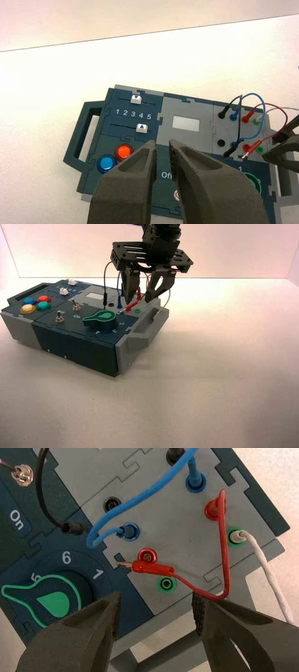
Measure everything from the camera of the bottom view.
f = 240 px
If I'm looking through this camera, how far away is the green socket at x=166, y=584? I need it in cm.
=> approx. 17.1 centimetres
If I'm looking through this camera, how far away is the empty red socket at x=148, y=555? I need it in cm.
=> approx. 17.1 centimetres
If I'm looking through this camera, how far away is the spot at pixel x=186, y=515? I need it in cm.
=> approx. 16.5 centimetres
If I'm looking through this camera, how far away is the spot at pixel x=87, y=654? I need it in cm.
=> approx. 7.9 centimetres
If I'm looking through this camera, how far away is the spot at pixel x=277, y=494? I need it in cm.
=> approx. 23.1 centimetres
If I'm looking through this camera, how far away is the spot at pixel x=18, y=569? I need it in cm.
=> approx. 19.3 centimetres
